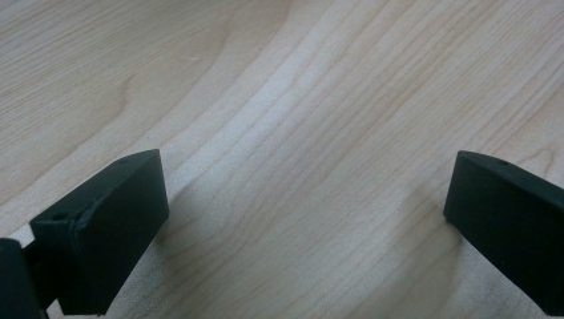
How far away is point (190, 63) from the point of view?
4.90 inches

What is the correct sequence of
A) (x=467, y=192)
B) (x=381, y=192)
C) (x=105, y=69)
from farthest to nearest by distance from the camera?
(x=105, y=69), (x=381, y=192), (x=467, y=192)

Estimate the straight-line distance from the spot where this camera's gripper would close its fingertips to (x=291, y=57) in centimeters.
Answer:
4.9

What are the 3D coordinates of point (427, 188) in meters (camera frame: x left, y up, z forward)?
(-0.051, -0.010, 0.101)

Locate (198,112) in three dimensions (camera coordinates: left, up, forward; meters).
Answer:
(0.033, 0.019, 0.114)

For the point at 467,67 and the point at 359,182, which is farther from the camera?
the point at 467,67

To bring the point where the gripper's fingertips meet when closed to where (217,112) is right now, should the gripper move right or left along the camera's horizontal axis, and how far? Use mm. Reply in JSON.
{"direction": "left", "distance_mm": 35}

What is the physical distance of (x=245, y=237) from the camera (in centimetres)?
9.4

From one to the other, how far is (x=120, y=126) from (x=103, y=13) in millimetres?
68

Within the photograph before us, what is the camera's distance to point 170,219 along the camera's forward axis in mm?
96

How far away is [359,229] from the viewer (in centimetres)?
9.5

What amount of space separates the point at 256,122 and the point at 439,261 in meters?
0.079

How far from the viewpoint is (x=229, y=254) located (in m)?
0.091

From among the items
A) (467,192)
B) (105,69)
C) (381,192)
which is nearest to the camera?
(467,192)

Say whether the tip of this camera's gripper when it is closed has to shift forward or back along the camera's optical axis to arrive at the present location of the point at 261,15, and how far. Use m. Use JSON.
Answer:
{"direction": "forward", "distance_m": 0.026}

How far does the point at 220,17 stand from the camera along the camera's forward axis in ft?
0.447

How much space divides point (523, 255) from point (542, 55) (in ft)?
0.361

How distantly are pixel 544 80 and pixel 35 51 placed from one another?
0.727ft

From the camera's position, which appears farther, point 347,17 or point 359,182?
point 347,17

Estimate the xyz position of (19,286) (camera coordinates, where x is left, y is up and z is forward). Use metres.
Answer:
(0.042, -0.020, 0.046)

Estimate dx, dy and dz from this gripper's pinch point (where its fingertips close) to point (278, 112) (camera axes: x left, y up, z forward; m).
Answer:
(0.011, 0.021, 0.002)

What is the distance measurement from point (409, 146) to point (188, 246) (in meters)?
0.085

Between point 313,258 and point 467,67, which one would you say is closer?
point 313,258

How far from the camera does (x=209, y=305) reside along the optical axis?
0.280 ft

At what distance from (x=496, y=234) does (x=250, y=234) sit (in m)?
0.068

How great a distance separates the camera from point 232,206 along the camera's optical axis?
0.098 meters

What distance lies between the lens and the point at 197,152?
10.7cm
